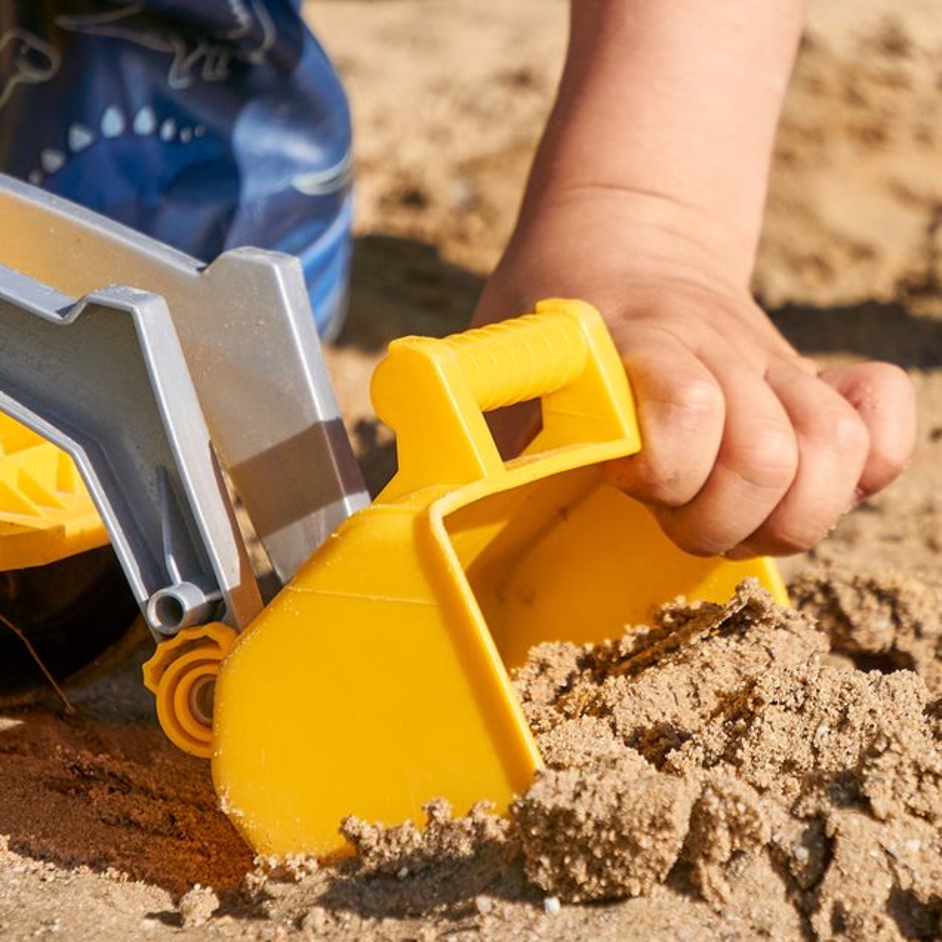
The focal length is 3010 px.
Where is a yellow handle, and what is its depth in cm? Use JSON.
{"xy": [501, 379], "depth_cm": 59.5}
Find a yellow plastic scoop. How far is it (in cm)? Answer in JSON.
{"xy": [449, 591], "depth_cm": 56.3}
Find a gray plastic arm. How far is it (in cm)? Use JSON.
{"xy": [214, 342], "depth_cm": 59.9}
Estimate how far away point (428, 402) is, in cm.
58.3
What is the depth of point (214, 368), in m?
0.599
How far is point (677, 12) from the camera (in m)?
0.713
